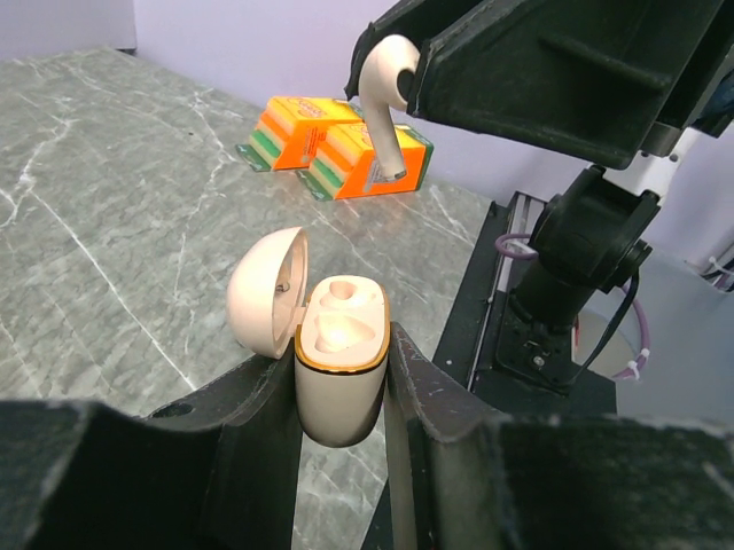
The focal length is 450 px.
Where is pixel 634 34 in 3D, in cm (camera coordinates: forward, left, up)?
(12.0, -7.3, 6.6)

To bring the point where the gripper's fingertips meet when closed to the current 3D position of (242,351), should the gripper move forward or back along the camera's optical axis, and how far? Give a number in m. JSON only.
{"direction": "forward", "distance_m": 0.195}

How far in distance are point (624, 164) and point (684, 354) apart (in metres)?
0.458

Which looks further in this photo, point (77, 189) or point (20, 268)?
point (77, 189)

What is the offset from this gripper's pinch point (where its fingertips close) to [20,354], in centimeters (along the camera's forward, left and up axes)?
(14.8, 22.6, -3.4)

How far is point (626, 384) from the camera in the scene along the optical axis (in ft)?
1.381

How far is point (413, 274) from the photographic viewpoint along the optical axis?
0.473m

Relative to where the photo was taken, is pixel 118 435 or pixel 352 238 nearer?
pixel 118 435

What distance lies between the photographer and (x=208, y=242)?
43.2cm

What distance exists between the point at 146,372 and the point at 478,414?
0.295 m

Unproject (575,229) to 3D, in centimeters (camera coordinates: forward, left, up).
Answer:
(36.4, -17.1, 3.9)

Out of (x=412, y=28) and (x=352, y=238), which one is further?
(x=352, y=238)

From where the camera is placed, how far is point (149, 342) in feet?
1.083

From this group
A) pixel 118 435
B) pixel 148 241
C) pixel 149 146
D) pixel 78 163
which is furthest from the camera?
pixel 149 146

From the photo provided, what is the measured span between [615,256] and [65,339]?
414mm

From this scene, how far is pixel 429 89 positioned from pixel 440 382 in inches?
2.37

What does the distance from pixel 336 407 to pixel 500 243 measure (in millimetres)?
477

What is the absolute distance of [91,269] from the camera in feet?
1.214

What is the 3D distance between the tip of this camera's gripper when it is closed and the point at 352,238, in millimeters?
353

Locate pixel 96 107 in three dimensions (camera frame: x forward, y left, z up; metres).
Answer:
(0.586, 0.354, 0.226)

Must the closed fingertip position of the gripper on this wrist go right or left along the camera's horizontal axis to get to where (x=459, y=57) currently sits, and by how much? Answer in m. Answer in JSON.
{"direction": "right", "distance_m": 0.025}

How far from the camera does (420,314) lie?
42.7 centimetres

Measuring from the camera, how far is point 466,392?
3.50 inches

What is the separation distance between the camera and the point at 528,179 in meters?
0.681

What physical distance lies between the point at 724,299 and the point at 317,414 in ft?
2.285

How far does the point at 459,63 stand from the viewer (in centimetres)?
9.2

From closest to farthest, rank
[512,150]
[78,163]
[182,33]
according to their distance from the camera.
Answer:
1. [78,163]
2. [512,150]
3. [182,33]
